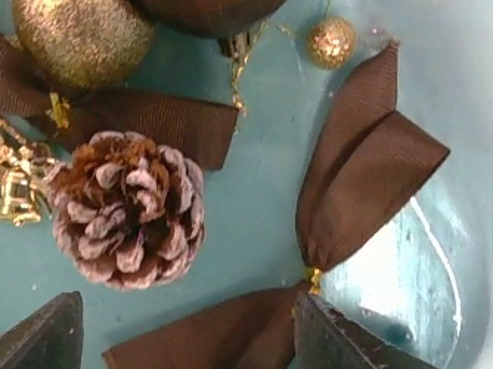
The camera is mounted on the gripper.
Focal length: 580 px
What's the actual width across the pine cone located at <127, 201>, in cm?

4.2 cm

